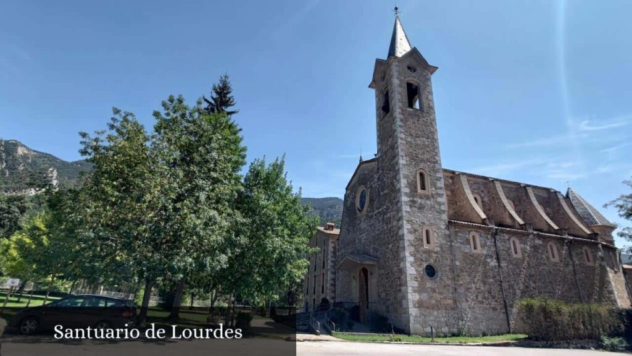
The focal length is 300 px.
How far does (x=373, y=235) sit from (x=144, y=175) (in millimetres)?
15079

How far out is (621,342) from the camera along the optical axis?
15359mm

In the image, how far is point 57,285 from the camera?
33.6 m

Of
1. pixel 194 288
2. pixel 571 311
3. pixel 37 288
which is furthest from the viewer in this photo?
pixel 37 288

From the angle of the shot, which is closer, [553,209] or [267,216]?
[267,216]

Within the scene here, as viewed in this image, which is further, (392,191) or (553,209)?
(553,209)

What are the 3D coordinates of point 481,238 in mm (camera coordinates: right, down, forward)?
(10695, 3923, 19453)

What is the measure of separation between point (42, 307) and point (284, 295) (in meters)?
34.2

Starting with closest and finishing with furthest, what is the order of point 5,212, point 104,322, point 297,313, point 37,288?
point 104,322 → point 297,313 → point 37,288 → point 5,212

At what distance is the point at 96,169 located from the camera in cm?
1341

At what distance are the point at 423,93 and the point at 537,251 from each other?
13.9 meters

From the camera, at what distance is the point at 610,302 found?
21234 mm

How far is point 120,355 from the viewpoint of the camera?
7.93m

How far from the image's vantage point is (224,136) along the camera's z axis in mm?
16391

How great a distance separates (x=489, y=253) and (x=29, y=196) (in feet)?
270

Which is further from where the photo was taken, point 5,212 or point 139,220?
point 5,212

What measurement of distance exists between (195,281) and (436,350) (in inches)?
533

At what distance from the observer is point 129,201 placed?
1149 centimetres

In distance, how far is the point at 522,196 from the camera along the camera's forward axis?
86.7 ft

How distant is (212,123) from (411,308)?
14786mm

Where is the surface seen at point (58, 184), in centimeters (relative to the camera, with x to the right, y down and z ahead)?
(-1328, 33, 1553)

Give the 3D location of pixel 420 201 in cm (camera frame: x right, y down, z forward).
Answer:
(672, 153, 1938)

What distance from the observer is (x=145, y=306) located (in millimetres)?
13078
